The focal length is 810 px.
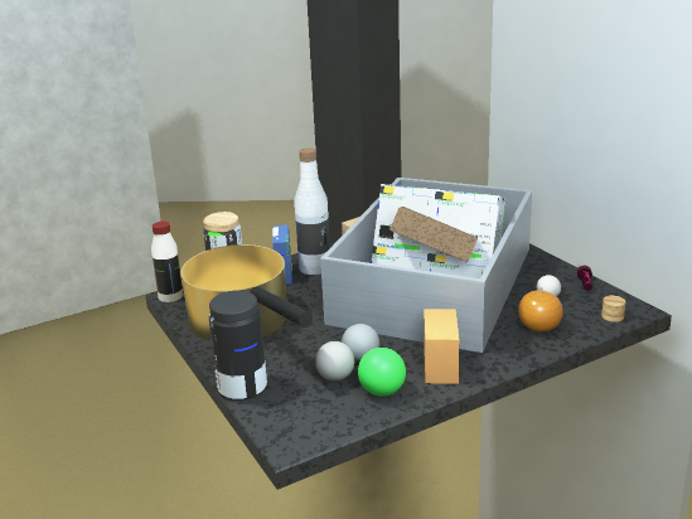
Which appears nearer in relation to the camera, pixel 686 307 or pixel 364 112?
pixel 686 307

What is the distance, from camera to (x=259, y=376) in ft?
3.76

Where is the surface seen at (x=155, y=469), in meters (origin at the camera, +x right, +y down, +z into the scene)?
(-0.564, 0.620, 2.416)

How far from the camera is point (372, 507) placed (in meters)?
2.25

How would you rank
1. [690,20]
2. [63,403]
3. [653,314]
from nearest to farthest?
1. [690,20]
2. [653,314]
3. [63,403]

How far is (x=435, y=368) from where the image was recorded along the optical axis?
1.16 metres

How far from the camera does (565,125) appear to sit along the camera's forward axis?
1.53 m

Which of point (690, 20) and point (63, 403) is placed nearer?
point (690, 20)

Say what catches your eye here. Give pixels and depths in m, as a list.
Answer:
- cylinder [613,309]: 1.296 m
- box [282,248]: 1.430 m
- ball [361,340]: 1.196 m

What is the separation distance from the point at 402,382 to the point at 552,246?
2.125ft

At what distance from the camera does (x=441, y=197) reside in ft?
4.55

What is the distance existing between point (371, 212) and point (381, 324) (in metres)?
0.24

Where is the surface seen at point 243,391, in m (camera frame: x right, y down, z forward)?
(-0.143, 0.184, 1.141)

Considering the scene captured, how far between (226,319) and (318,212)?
0.40m

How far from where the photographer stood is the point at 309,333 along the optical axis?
1.31 meters

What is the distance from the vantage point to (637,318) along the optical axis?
131.4 cm

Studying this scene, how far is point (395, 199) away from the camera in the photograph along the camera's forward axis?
1415 mm

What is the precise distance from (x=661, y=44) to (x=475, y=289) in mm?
506
